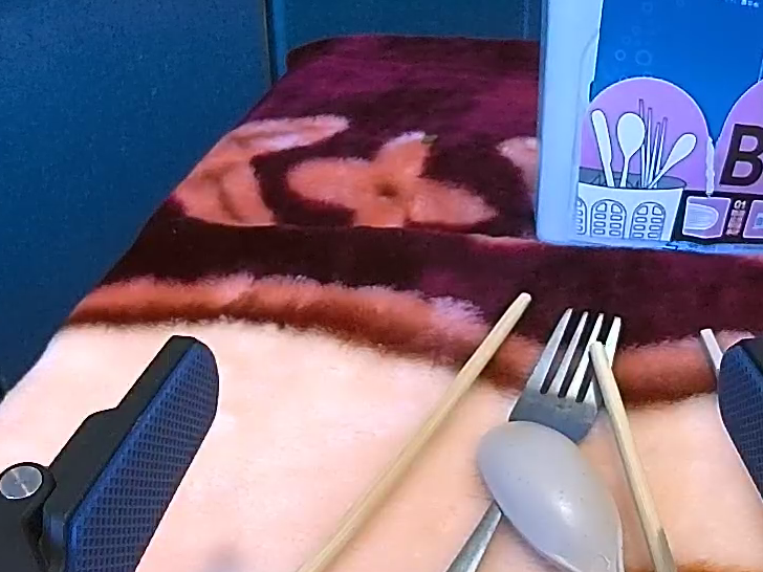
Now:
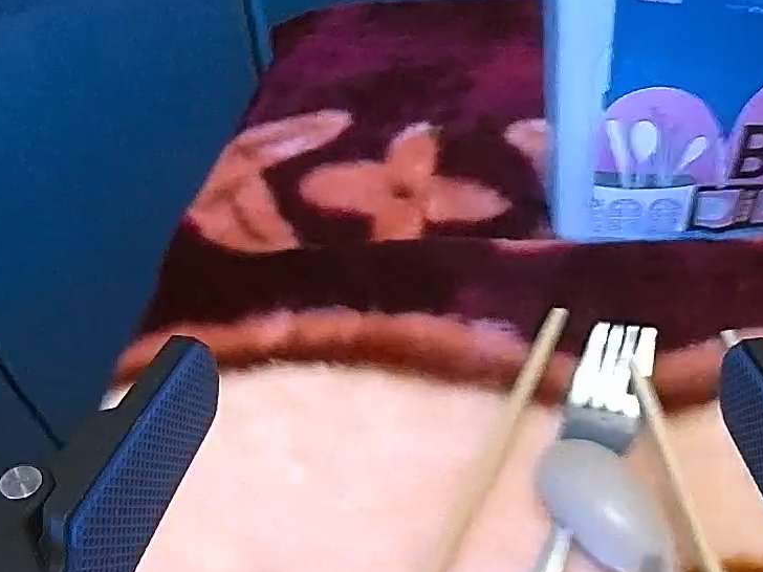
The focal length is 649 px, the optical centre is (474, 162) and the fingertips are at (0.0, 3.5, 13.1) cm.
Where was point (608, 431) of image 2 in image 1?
[564, 418]
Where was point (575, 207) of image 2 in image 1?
[558, 206]
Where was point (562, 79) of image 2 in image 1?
[550, 70]
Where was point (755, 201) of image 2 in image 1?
[746, 213]
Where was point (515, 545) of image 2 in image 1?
[442, 524]
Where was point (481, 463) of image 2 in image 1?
[415, 434]
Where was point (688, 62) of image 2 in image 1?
[677, 54]
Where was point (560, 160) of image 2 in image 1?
[544, 156]
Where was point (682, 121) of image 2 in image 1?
[670, 115]
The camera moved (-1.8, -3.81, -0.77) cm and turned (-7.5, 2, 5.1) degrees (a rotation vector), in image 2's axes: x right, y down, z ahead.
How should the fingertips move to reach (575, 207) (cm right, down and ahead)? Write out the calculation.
Same point in image 1: (558, 206)
Lens distortion: small
With the camera's turn undone = (558, 206) rotated by (7.5, -2, -5.1) degrees = (535, 114)
Parallax in y = 114 - 207 = -93 px
Pixels from centre = 114 - 162 = -48 px
Depth = (focal length * move down - pixels from centre * move ahead) / parallax = (649 * (-3.81) - (-48) * (-0.77)) / (-93) = (-2472.69 - 36.96) / (-93) = -2509.65 / (-93) = 27.0 cm
Right of the camera = (x - centre x) * depth / focal length = (575 - 474) * 27.0 / 649 = 4.2 cm
Down from the camera = (y - centre y) * depth / focal length = (207 - 162) * 27.0 / 649 = 1.9 cm
Offset = (right, down, depth) - fingertips = (4.2, 1.9, 27.0) - (0.0, 3.5, 13.1) = (4.2, -1.6, 13.9) cm
Is that point where the fingertips would close? no
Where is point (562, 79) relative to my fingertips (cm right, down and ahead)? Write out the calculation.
Same point in image 1: (550, 70)
Lens distortion: small
With the camera's turn undone = (550, 70) rotated by (7.5, -2, -5.1) degrees = (516, -24)
Parallax in y = -24 - 79 = -103 px
Pixels from centre = -24 - 162 = -186 px
Depth = (focal length * move down - pixels from centre * move ahead) / parallax = (649 * (-3.81) - (-186) * (-0.77)) / (-103) = (-2472.69 - 143.22) / (-103) = -2615.91 / (-103) = 25.4 cm
Right of the camera = (x - centre x) * depth / focal length = (562 - 474) * 25.4 / 649 = 3.4 cm
Down from the camera = (y - centre y) * depth / focal length = (79 - 162) * 25.4 / 649 = -3.2 cm
Offset = (right, down, depth) - fingertips = (3.4, -3.2, 25.4) - (0.0, 3.5, 13.1) = (3.4, -6.7, 12.3) cm
Is that point where the fingertips would close? no
